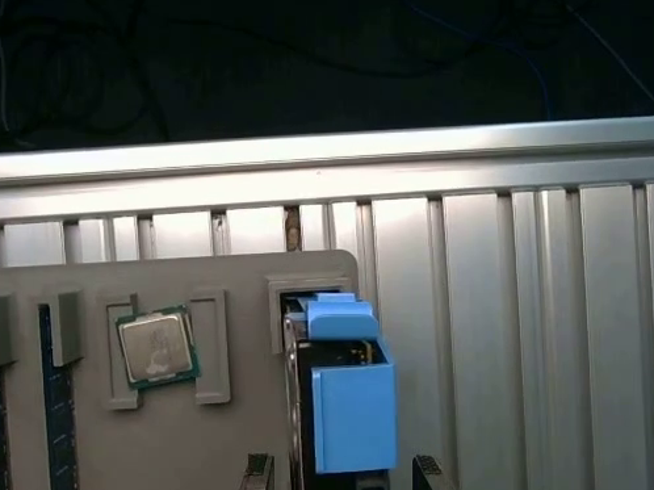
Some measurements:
Which is further into the scene, point <482, 97> or point <624, 348>? Tell me briefly. Answer: Point <482, 97>, I'd say.
please estimate depth for point <36, 171>
(Unit: inches) Roughly is fine. Tell me briefly. Answer: I'd estimate 11 inches.
What's the depth to point <279, 239> in inches? Roughly is fine. Tell me briefly. Answer: Around 11 inches.
Range to point <549, 168> in inches? Roughly is fine. Tell me briefly. Answer: I'd estimate 12 inches.
Please report the distance between the lens and point <441, 442>. (Unit: inches) Roughly is fine. Tell me briefly. Answer: The camera is 11 inches from point <441, 442>.
Give me the range from the camera to point <573, 83>. (Unit: inches) Roughly is fine. Tell me briefly. Answer: I'd estimate 45 inches.
Distance between point <573, 83> and point <549, 168> please
(Unit: inches) Roughly is fine. Tell me briefly. Answer: Roughly 39 inches.
